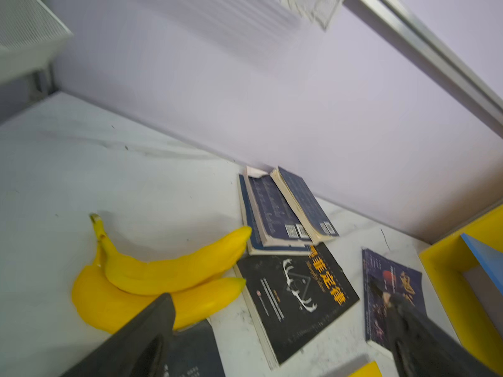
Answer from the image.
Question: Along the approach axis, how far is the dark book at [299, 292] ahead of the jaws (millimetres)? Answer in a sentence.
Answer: The along-axis distance from the fingertips to the dark book at [299, 292] works out to 184 millimeters.

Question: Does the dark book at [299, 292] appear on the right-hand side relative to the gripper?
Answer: Yes

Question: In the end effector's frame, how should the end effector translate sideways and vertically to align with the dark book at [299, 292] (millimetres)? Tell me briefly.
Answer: Shift 32 millimeters right and 224 millimeters down.

